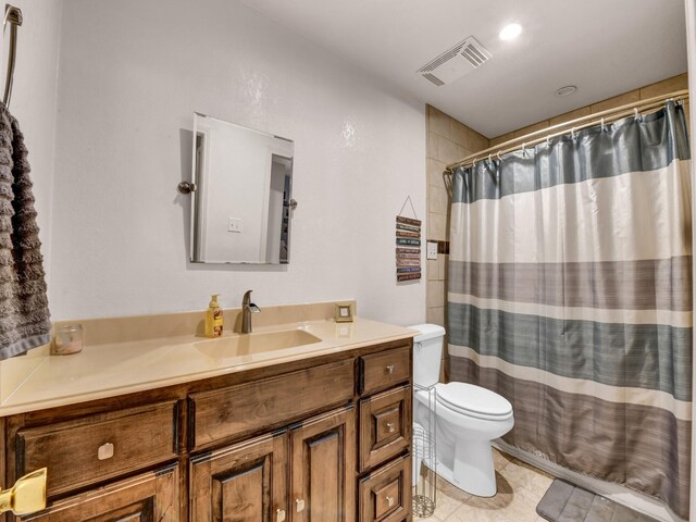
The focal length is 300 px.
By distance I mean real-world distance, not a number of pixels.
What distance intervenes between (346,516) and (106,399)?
2.98 feet

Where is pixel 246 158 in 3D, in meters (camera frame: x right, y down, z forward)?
(-0.47, -0.47, 1.36)

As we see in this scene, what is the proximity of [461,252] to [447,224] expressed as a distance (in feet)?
0.90

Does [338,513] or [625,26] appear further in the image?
[625,26]

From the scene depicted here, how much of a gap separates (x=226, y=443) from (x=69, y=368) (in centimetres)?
48

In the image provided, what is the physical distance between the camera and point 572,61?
1.71 metres

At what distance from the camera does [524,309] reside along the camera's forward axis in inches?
75.8

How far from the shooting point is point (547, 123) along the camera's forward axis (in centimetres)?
237

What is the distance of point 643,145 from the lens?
5.07 feet

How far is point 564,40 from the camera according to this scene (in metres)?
1.56

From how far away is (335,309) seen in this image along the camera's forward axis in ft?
5.20

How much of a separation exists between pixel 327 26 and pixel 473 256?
5.57 feet

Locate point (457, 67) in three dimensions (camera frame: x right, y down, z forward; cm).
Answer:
(65, -115, 177)

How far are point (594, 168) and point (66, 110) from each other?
246cm

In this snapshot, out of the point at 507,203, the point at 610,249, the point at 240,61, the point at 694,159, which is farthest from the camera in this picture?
the point at 507,203

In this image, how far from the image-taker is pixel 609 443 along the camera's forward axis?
5.24ft

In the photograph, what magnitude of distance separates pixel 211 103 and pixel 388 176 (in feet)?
3.53

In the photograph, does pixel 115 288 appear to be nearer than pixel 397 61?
Yes

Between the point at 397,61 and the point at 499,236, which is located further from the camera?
the point at 499,236

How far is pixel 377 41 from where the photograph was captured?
1.59 metres

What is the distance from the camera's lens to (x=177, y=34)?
1217 millimetres

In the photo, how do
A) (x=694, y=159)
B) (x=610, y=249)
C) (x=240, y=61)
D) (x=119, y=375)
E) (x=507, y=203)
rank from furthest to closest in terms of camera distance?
1. (x=507, y=203)
2. (x=610, y=249)
3. (x=240, y=61)
4. (x=694, y=159)
5. (x=119, y=375)

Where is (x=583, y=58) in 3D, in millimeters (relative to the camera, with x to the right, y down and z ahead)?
(1340, -1154, 1688)
